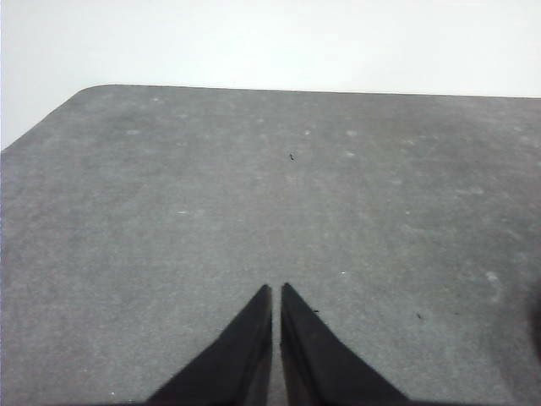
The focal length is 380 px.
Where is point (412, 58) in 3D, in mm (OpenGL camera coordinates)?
(245, 261, -695)

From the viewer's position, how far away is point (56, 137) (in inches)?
19.62

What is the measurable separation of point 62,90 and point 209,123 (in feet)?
1.040

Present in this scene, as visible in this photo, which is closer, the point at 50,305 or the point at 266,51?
the point at 50,305

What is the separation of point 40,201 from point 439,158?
0.459 metres

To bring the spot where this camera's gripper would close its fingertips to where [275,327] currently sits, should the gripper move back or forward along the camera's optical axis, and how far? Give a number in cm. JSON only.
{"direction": "forward", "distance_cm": 13.3}

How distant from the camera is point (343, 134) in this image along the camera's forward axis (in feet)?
1.798

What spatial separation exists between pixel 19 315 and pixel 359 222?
0.280 meters

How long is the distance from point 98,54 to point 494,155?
63.8 cm

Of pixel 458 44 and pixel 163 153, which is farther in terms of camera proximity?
pixel 458 44

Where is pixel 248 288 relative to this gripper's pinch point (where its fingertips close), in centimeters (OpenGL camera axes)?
(-2.3, -3.4, -16.4)

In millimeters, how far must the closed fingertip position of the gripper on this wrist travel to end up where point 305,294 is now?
166

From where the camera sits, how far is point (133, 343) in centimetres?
24.5

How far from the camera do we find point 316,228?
0.355m

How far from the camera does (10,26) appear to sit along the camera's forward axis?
2.039 ft

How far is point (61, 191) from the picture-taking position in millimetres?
391

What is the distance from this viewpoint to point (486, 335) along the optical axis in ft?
0.853

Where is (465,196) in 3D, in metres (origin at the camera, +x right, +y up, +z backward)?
(0.203, 0.007, -0.416)

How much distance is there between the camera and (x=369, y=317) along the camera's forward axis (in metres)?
0.268

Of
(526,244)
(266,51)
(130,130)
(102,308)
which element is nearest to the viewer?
(102,308)

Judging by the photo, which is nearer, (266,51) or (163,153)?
(163,153)

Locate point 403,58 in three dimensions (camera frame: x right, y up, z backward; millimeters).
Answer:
(228, 260, -694)

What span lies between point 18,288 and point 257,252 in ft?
0.584

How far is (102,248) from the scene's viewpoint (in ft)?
1.052

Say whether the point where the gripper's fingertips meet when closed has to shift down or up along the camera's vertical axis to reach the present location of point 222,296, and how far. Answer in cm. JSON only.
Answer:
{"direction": "down", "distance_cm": 3.8}

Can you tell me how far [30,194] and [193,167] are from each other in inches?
6.47

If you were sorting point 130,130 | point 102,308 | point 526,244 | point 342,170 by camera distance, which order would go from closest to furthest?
point 102,308 → point 526,244 → point 342,170 → point 130,130
